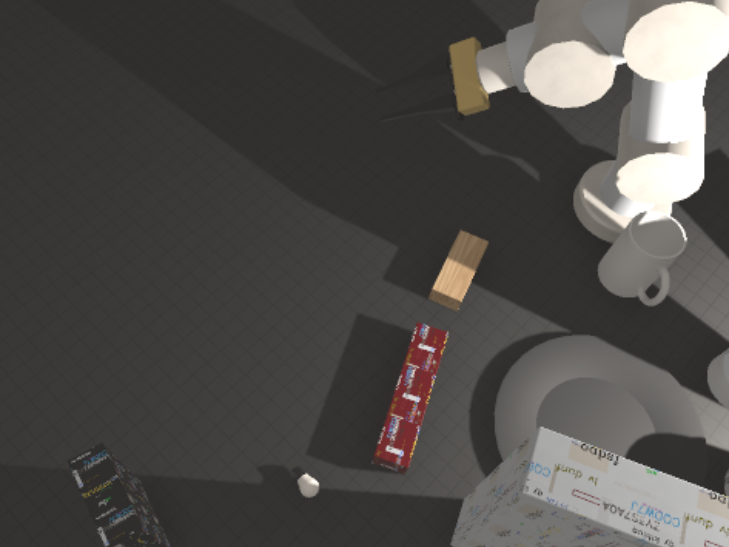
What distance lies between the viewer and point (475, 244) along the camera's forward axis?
38.47 inches

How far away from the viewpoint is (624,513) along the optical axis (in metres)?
0.54

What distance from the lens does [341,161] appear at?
107.1 cm

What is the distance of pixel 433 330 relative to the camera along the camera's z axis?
90.2 centimetres

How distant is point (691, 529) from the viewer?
536 millimetres

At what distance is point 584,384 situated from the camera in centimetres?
91.4

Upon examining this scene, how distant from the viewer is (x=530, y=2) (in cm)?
127.8

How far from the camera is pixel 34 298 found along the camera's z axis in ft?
3.01

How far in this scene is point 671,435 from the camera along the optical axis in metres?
0.88
